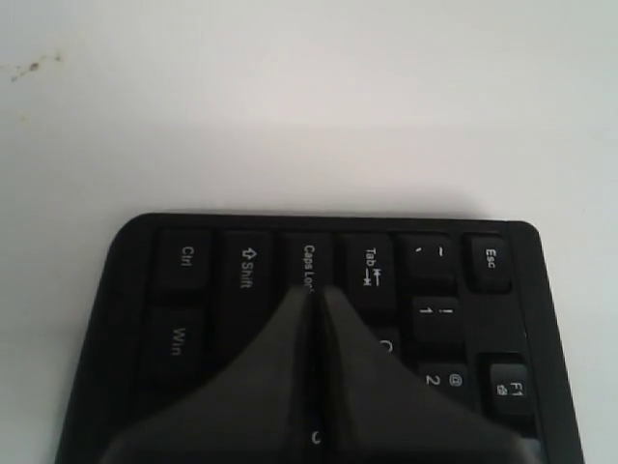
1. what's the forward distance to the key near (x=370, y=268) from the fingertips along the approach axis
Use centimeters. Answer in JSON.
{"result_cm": 3.1}
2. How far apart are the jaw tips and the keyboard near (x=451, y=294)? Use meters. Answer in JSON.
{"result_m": 0.051}
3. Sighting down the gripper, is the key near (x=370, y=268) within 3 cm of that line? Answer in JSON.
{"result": true}
